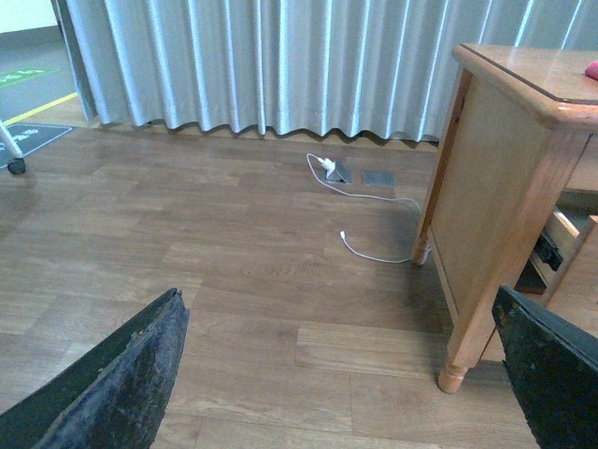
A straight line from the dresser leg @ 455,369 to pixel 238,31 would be one hundred forty-one centimetres long.
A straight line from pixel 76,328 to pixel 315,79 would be one hundred twenty-seven centimetres long.
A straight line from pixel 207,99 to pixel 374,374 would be one hundred thirty-eight centimetres long.
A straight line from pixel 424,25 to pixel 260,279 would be one hundred twenty centimetres long.
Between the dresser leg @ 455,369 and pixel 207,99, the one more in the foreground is the dresser leg @ 455,369.
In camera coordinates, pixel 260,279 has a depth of ninety-three centimetres.
